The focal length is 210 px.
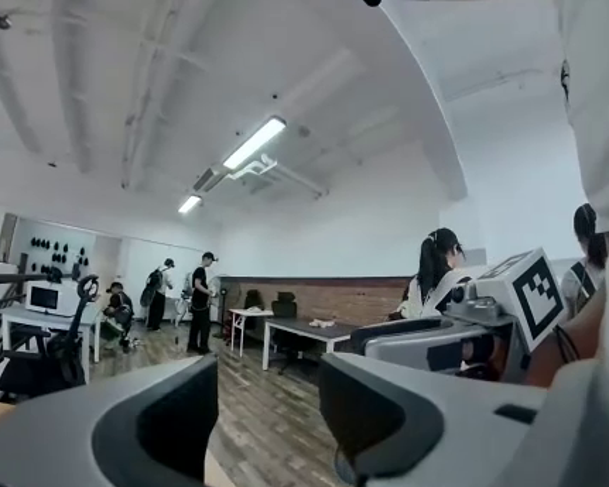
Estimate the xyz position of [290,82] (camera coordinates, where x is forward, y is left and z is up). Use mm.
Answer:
(2068, 99, 1789)

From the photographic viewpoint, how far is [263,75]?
1.980m

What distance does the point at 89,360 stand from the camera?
5.213 ft

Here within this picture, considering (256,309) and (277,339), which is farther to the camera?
(256,309)

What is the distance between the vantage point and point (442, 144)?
1246mm

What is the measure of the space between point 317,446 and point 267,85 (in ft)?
11.472

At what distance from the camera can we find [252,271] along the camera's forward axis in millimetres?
4483

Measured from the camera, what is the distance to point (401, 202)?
2.555 m

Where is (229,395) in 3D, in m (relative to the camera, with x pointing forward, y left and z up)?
(1.843, 0.737, -1.616)

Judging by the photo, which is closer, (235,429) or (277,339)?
(235,429)

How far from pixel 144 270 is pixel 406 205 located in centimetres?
544.7

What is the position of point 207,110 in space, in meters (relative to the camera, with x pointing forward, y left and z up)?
(2.393, 1.230, 1.795)

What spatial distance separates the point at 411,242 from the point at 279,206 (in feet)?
8.532

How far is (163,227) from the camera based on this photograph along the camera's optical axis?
456.9 centimetres

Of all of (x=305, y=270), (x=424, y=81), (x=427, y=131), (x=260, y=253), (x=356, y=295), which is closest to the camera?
(x=424, y=81)

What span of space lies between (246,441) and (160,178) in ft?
15.903

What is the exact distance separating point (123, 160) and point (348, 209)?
13.541 ft

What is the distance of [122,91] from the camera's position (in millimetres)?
1860

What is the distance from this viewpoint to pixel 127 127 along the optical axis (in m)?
2.338

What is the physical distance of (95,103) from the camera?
1896 millimetres

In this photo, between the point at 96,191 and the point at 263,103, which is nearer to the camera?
the point at 263,103

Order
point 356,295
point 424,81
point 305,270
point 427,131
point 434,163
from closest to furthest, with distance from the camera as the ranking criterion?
1. point 424,81
2. point 427,131
3. point 434,163
4. point 356,295
5. point 305,270

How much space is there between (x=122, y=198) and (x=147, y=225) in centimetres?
95.2
